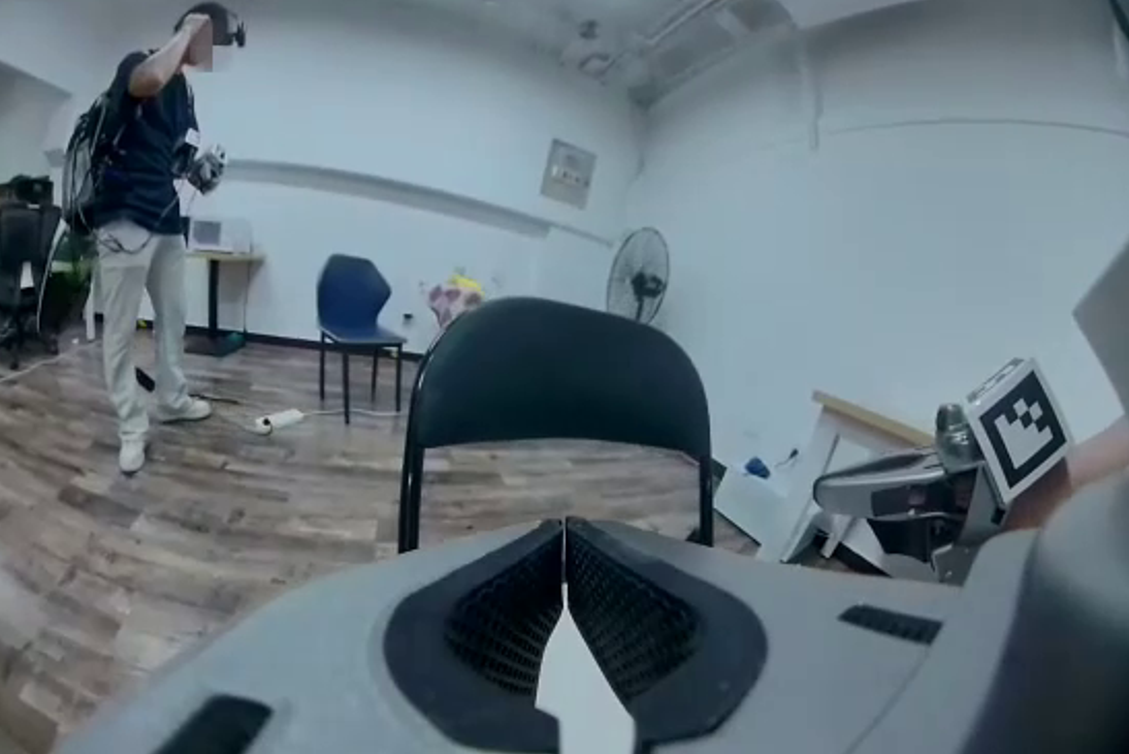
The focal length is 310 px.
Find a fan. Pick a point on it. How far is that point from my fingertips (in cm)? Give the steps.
Where the fingertips would meet: at (572, 510), depth ≈ 11.0 cm
Fan: at (636, 286), depth ≈ 211.5 cm
Forward = object depth - fingertip depth = 211.5 - 11.0 = 200.5 cm
Right of the fingertips ≈ 59.1 cm
Down from the fingertips ≈ -61.9 cm
Total distance = sqrt(forward^2 + right^2 + down^2) = sqrt(200.5^2 + 59.1^2 + (-61.9)^2) = 218.0 cm
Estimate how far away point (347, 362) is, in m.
1.340
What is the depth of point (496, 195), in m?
2.374
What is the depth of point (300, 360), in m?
1.962
